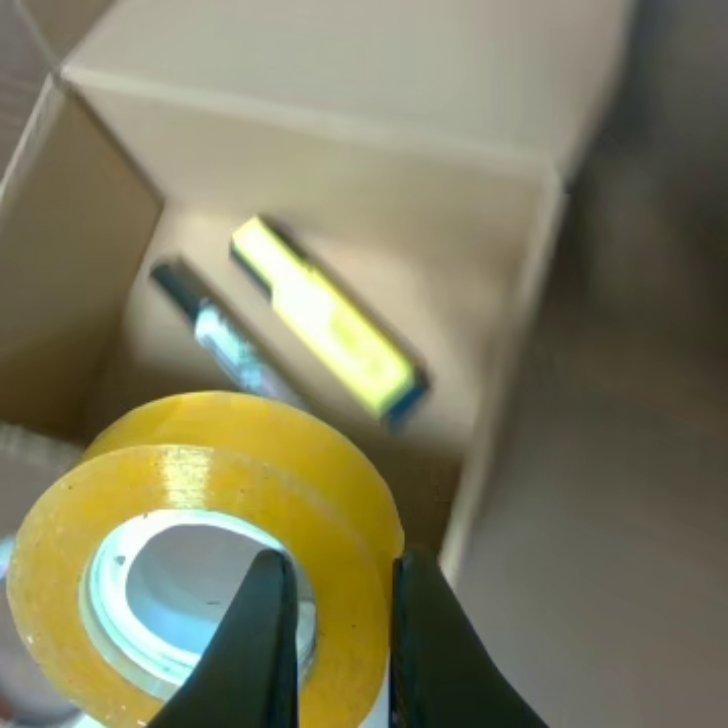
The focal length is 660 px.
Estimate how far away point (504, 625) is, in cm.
26.8
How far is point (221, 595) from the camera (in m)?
0.11
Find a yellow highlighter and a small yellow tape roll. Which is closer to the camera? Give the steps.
Yellow highlighter: pixel (346, 340), depth ≈ 29.1 cm
Small yellow tape roll: pixel (215, 451), depth ≈ 9.1 cm
Depths: 9.1 < 29.1
Answer: small yellow tape roll
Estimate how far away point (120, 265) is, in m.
0.31
